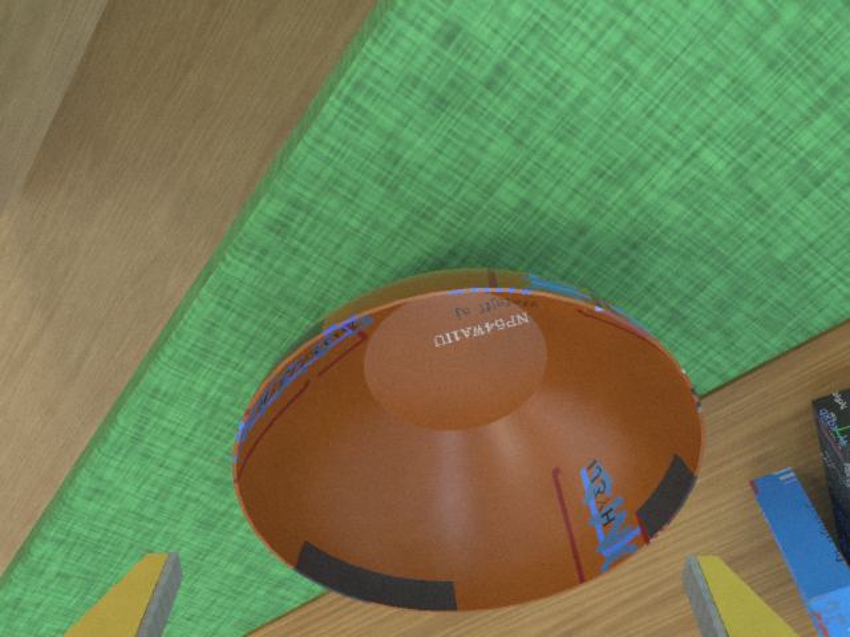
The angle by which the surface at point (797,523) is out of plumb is 0°.
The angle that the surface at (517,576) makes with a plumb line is 21°.
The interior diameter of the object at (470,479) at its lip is 14 cm.
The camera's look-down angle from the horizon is 53°.
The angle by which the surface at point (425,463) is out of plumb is 44°.
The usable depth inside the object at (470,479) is 5 cm.
